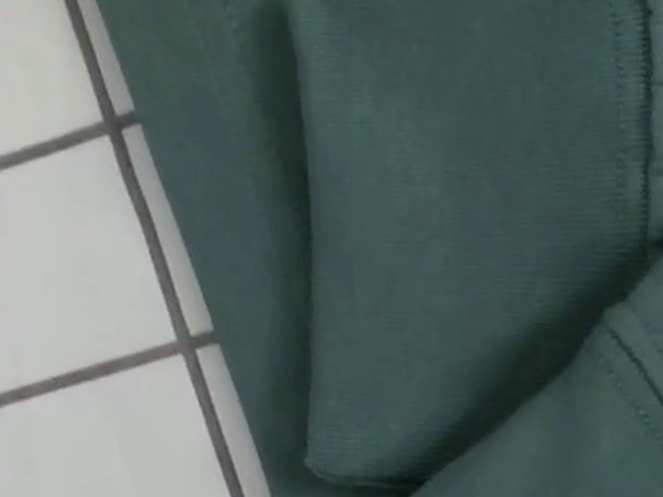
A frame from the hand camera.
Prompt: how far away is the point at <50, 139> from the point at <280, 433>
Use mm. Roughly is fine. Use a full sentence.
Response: Going straight from the point at <280, 433> to the point at <50, 139> covers 66 millimetres.

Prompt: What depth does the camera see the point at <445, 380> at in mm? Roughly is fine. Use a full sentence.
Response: By my estimate, the point at <445, 380> is 217 millimetres from the camera.

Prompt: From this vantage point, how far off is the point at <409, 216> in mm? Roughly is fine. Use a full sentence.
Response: The point at <409, 216> has a depth from the camera of 216 millimetres.

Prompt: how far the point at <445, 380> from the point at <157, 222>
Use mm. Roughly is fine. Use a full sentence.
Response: distance from the point at <445, 380> to the point at <157, 222> is roughly 59 millimetres

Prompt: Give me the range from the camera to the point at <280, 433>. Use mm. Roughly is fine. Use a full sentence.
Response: The distance between the lens and the point at <280, 433> is 228 millimetres.

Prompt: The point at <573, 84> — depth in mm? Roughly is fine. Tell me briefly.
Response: The point at <573, 84> is at a depth of 208 millimetres.

